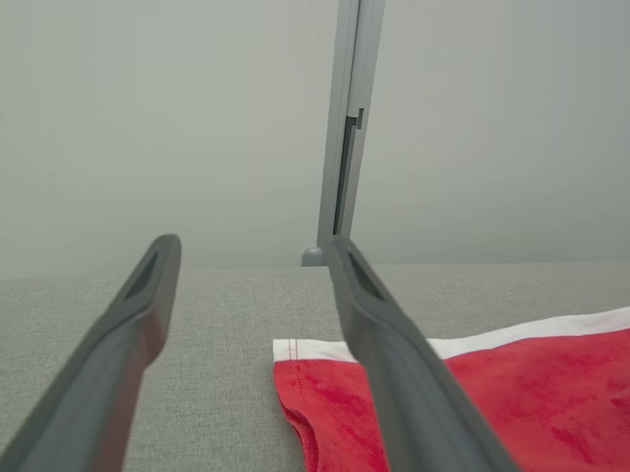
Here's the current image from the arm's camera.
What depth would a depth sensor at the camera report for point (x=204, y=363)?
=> 11.9 inches
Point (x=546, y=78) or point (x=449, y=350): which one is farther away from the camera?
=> Point (x=546, y=78)
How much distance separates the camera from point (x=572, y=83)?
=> 27.4 inches
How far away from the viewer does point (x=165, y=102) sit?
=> 23.1 inches
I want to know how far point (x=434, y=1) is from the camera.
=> 23.4 inches
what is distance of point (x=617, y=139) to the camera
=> 30.0 inches
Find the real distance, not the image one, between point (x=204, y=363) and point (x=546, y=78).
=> 28.1 inches
